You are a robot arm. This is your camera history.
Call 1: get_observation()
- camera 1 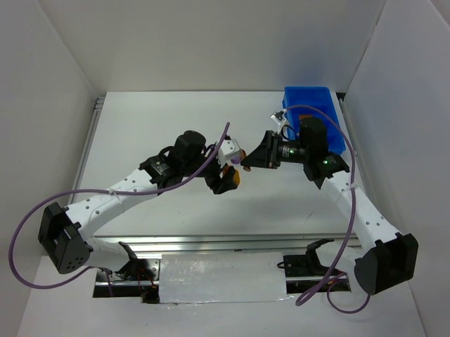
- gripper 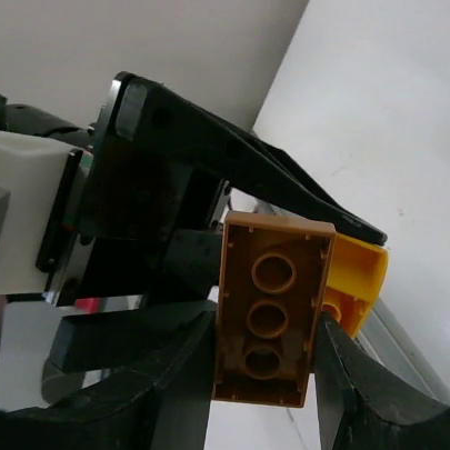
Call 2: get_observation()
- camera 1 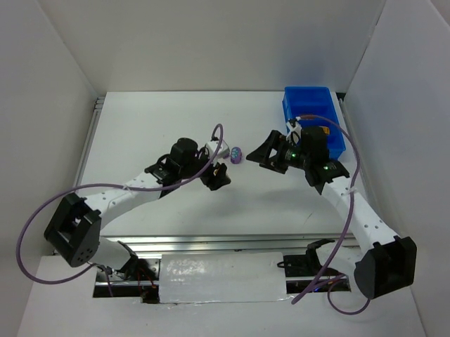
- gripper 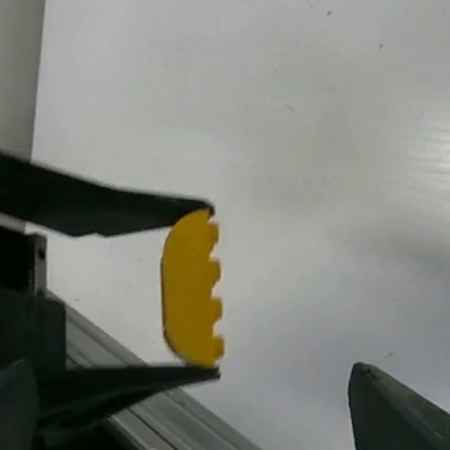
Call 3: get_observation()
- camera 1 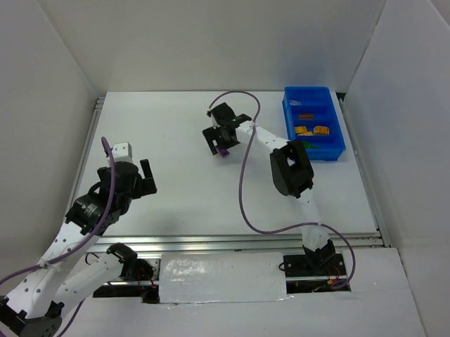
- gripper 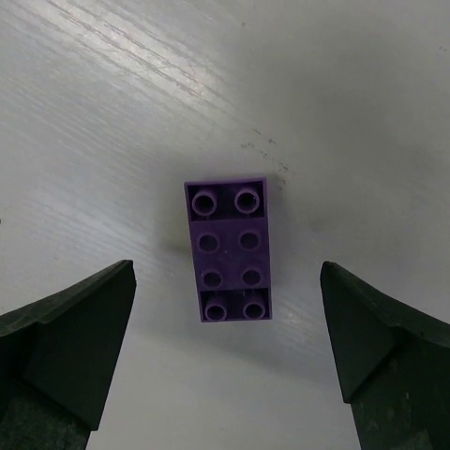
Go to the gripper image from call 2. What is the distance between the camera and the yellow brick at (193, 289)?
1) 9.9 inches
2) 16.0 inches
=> 1)
